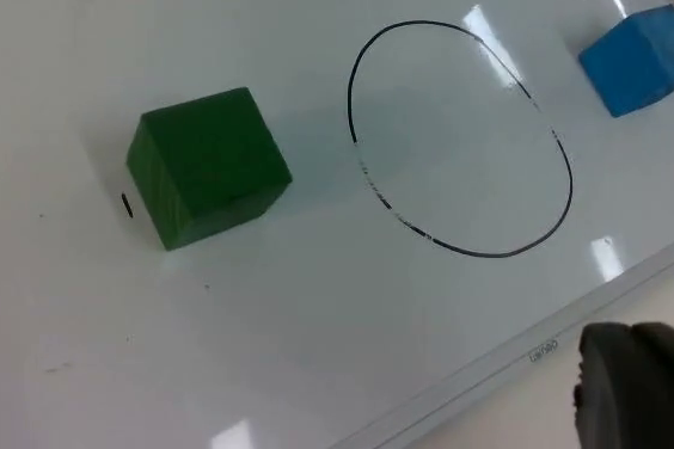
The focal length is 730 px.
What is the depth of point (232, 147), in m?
0.310
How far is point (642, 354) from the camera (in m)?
0.104
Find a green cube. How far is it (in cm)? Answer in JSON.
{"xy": [207, 166], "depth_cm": 30.2}
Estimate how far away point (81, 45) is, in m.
0.365
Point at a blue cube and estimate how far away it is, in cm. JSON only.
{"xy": [644, 59], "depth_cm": 46.8}
